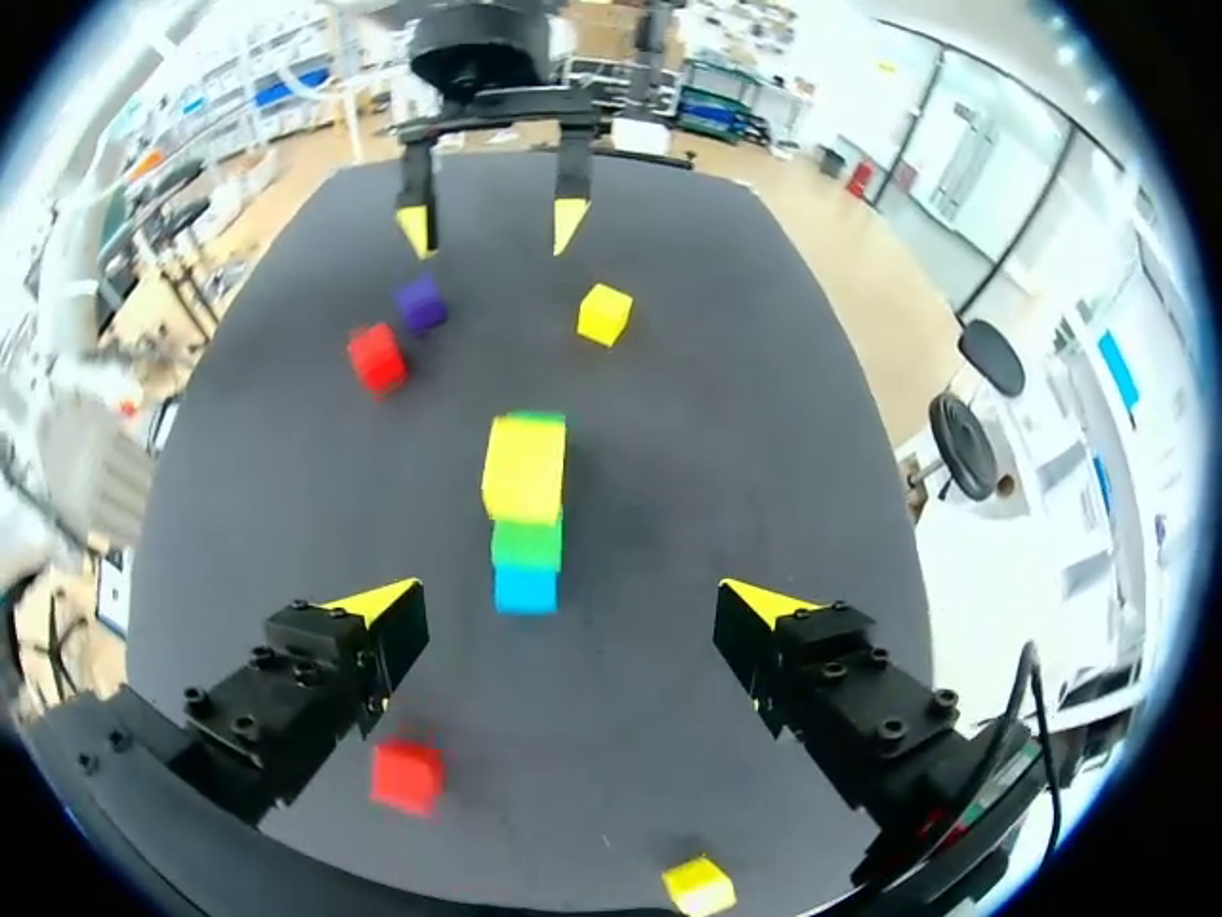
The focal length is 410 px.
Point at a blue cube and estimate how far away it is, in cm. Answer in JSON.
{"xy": [527, 591], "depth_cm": 19.0}
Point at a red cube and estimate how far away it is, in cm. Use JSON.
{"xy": [379, 363], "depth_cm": 24.8}
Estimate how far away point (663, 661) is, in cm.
20.7
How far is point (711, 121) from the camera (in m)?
2.76
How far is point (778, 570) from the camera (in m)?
0.24
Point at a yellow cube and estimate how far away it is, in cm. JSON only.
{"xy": [604, 310], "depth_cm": 28.8}
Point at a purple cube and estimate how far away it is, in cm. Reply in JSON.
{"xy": [422, 306], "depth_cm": 27.6}
